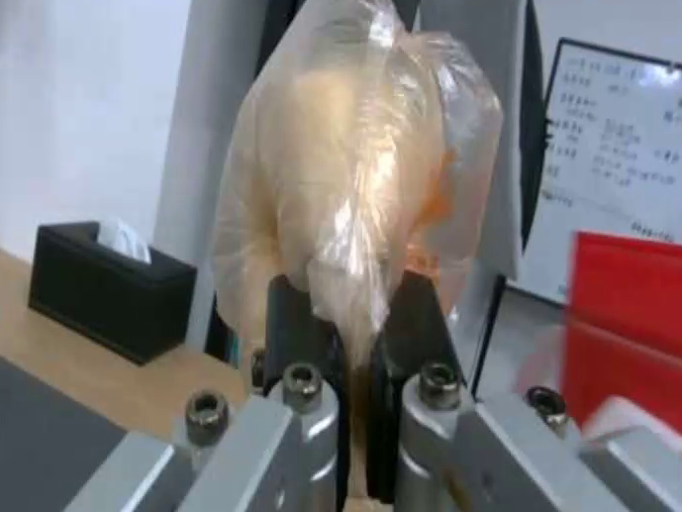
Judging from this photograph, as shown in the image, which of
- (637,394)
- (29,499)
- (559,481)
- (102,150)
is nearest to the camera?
(559,481)

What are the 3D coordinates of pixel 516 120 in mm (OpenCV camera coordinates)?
(513, -301, 1479)

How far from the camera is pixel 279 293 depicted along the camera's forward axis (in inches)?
4.63

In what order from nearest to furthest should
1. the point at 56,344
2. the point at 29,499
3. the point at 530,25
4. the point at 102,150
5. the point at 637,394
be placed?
1. the point at 637,394
2. the point at 29,499
3. the point at 56,344
4. the point at 102,150
5. the point at 530,25

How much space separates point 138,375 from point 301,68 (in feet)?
1.858

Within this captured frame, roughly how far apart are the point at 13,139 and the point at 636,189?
2.681 meters

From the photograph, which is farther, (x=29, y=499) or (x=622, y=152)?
(x=622, y=152)

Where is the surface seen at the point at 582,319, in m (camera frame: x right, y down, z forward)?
(0.084, 0.017, 0.175)

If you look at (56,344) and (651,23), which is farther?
(651,23)

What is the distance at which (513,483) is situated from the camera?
2.94 inches

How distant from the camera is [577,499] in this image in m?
0.067

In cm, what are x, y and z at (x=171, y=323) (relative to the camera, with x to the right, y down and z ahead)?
(-24.9, 7.4, 68.5)

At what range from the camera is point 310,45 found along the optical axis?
0.125 meters

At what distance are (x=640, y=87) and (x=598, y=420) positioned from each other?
9.027ft

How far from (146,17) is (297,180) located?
0.736 metres

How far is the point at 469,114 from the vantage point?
0.428ft

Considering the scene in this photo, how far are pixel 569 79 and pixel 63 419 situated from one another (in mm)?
2621

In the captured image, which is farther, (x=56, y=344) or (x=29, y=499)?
(x=56, y=344)

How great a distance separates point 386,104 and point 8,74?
0.913 meters

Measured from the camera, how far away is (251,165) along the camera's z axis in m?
0.131

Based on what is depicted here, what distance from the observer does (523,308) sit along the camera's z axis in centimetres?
283.5

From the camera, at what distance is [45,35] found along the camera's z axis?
0.769 metres

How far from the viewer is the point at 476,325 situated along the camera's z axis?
288.5 cm
